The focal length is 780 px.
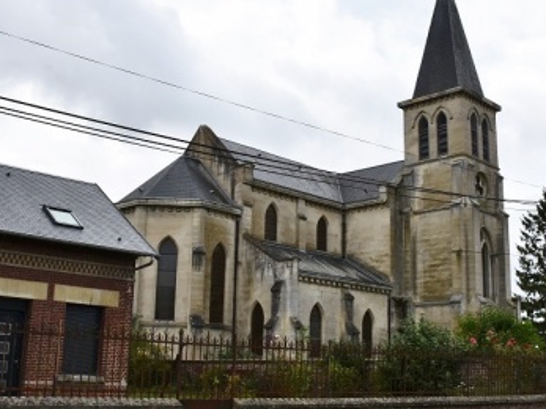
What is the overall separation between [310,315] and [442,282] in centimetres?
1034

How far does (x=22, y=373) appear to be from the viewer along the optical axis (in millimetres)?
18864

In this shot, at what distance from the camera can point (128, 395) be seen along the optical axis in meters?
12.5

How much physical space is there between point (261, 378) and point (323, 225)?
29.2 m

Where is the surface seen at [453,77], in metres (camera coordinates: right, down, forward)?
(10.83, -7.58, 45.97)

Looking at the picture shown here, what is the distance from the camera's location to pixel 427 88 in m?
47.0

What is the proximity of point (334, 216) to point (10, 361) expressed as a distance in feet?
87.1

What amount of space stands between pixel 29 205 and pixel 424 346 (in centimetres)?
1091

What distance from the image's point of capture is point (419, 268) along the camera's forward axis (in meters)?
42.8

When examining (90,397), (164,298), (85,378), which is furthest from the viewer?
(164,298)

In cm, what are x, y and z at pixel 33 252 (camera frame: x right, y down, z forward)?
(-598, 120, 1972)

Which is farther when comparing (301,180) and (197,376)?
(301,180)

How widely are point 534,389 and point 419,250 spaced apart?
965 inches

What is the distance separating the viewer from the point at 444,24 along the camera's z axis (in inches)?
1929

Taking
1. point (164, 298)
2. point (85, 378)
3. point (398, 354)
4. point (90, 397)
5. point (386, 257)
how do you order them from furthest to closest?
point (386, 257), point (164, 298), point (85, 378), point (398, 354), point (90, 397)

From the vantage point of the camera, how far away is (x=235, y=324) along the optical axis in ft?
113

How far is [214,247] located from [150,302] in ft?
12.5

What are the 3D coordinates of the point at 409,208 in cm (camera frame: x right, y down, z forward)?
(779, 22, 4391)

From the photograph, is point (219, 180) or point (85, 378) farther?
point (219, 180)

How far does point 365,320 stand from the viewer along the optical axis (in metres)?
38.2

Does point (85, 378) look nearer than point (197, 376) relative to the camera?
No

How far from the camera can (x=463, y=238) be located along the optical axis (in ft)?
136

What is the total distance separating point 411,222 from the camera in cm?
4364
